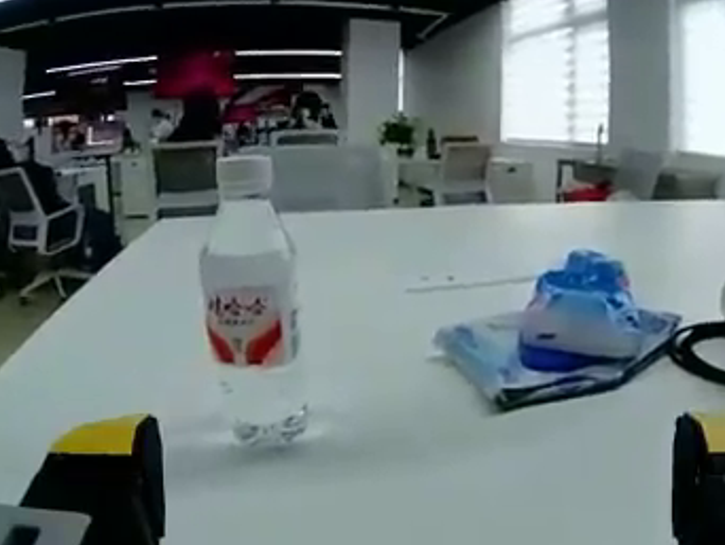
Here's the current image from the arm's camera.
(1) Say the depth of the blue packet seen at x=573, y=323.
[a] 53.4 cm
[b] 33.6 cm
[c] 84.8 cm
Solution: b
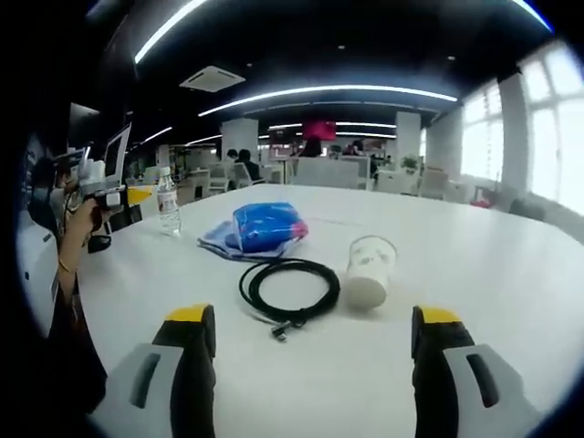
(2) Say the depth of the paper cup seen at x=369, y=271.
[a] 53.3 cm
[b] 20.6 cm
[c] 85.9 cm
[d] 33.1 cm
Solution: b
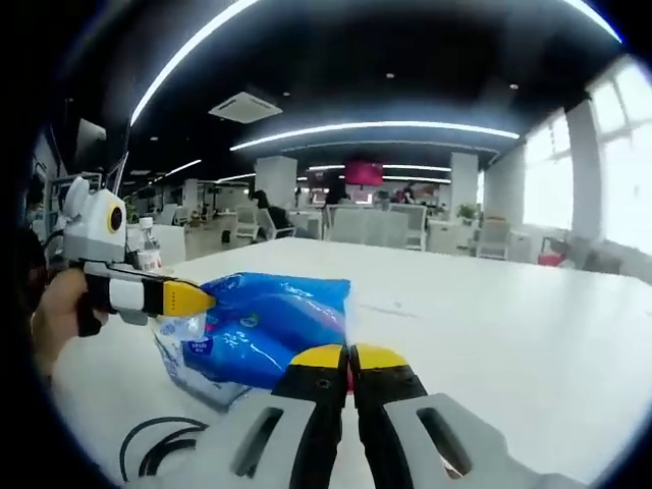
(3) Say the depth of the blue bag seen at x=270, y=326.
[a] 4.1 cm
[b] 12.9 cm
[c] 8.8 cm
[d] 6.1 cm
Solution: b
